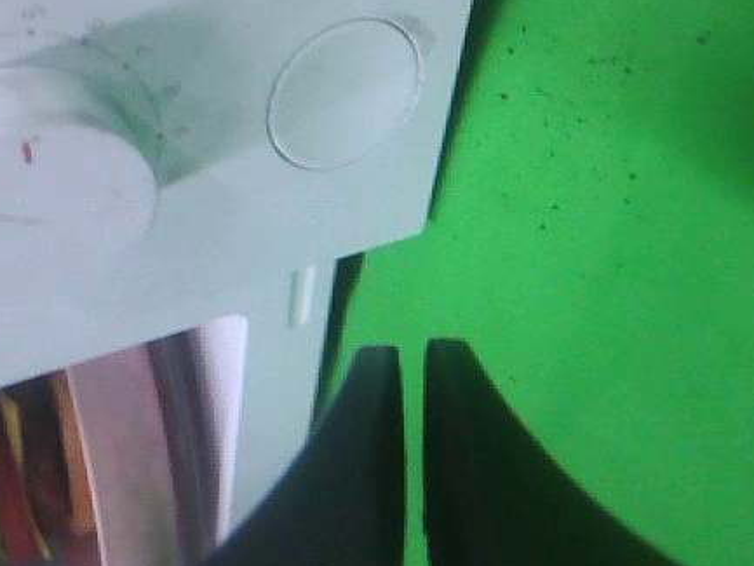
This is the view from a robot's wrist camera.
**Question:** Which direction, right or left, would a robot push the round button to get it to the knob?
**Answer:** left

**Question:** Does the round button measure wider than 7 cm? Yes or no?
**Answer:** no

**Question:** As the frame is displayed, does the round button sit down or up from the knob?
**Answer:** up

